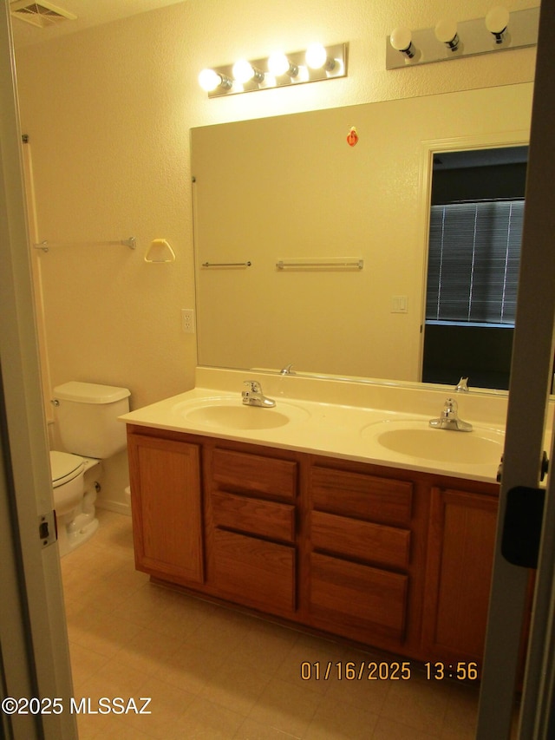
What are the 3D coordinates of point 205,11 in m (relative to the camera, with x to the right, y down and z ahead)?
(-0.31, -1.57, 2.19)

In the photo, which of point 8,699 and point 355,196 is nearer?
point 8,699

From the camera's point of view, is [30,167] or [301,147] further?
[30,167]

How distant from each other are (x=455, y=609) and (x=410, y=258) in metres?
1.27

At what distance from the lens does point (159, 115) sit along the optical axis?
2.39 m

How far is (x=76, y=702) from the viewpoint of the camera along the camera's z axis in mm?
1668

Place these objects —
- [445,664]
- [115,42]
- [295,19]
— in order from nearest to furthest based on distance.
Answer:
1. [445,664]
2. [295,19]
3. [115,42]

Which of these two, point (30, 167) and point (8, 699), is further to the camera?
point (30, 167)

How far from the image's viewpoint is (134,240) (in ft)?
8.45

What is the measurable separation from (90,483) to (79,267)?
4.02 feet

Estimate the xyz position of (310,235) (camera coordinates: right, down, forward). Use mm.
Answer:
(145, -583, 2160)

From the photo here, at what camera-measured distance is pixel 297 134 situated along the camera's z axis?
2.13 m

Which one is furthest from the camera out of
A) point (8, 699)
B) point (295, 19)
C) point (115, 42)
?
point (115, 42)

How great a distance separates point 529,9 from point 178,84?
4.80 ft

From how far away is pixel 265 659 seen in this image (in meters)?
1.84

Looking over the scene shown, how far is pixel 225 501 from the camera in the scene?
6.33 feet

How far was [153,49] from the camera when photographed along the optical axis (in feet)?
7.68

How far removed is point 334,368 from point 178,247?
989 mm

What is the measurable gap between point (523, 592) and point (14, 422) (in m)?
0.78

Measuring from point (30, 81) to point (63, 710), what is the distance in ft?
9.79

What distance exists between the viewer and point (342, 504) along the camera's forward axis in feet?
5.58

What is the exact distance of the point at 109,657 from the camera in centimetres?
185

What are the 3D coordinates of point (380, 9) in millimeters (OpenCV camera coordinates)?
(388, -1359, 1881)
